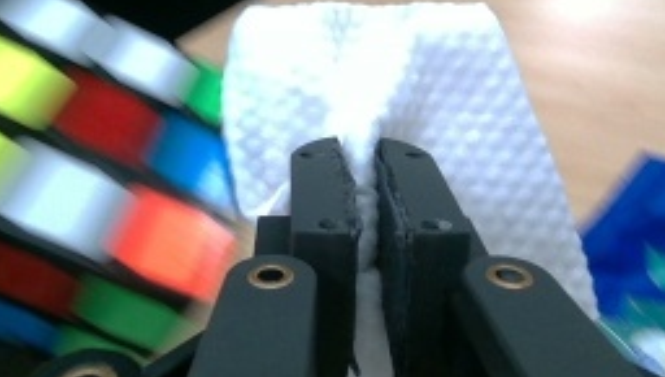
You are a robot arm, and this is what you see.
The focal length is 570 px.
Of the two, the surface at 479,258 and the folded white wipe located at 385,76, the one nearest the camera is the surface at 479,258.
In camera coordinates, the surface at 411,256 has a depth of 8 centimeters.
In camera coordinates, the surface at 539,204 has a depth of 12 centimeters.
From the viewpoint of this photo, the surface at 255,63 is 14 centimeters away.
